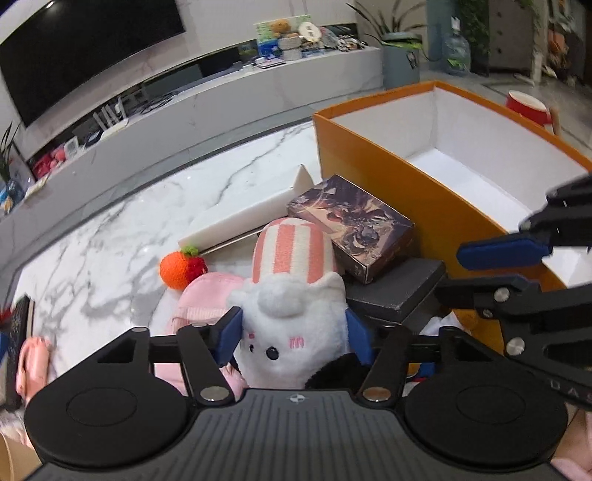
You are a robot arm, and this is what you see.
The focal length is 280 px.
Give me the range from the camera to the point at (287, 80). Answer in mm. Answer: Roughly 1326 mm.
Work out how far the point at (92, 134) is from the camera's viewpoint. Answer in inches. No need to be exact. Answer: It's 47 in away.
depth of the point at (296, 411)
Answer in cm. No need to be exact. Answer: Roughly 6 cm from the viewpoint.
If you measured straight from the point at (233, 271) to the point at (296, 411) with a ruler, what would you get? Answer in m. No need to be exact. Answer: Close to 0.23 m.
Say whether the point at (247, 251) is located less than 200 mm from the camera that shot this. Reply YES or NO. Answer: NO
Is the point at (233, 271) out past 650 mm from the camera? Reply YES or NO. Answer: NO
